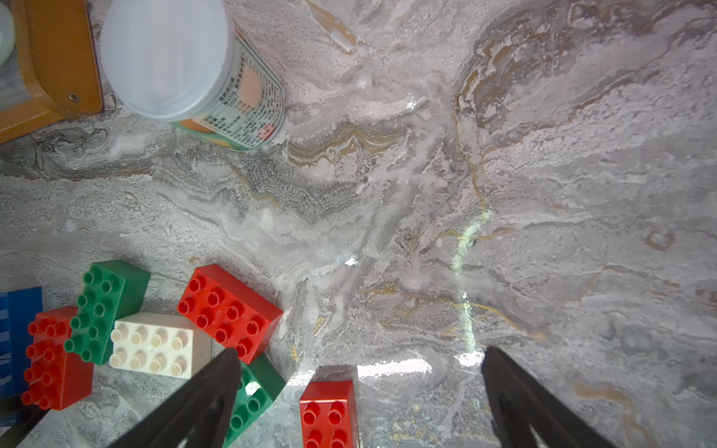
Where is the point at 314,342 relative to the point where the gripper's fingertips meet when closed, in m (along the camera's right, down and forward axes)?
(-0.032, 0.030, 0.083)

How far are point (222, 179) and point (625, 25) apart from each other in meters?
0.28

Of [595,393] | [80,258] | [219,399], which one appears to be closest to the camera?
[219,399]

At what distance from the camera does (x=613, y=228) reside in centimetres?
15.2

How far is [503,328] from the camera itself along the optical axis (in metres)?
0.16

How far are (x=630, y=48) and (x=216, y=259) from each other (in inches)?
11.94

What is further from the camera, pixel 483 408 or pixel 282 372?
pixel 282 372

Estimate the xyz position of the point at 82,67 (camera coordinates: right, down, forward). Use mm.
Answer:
(-219, -112, 199)

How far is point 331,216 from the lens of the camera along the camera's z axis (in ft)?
0.58

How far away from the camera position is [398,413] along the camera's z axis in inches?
6.62

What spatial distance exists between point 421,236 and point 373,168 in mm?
54

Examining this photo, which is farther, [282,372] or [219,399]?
[282,372]

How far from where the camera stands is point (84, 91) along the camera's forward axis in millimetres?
196

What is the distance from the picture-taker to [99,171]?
0.21 m

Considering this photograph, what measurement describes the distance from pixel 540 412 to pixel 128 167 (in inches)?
11.30

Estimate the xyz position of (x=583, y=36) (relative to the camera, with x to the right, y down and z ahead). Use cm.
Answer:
(14.0, -10.7, 15.7)

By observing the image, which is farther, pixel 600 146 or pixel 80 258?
pixel 80 258

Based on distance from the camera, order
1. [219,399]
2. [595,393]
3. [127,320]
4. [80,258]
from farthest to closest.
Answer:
[80,258], [127,320], [595,393], [219,399]

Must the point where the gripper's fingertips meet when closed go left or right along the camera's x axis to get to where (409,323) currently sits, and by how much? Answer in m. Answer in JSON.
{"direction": "right", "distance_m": 0.033}

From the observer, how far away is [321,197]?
0.18 m

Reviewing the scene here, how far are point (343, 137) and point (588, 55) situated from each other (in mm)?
161

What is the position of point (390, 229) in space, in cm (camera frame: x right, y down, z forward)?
(2.1, 0.7, 17.2)

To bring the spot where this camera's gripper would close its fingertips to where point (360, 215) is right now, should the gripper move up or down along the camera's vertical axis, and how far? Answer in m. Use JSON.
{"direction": "up", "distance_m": 0.053}

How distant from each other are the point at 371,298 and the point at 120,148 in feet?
0.76

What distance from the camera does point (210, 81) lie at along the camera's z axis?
11.8 centimetres

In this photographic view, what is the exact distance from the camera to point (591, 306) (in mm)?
152

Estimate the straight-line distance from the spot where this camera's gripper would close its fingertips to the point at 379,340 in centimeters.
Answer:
8.1
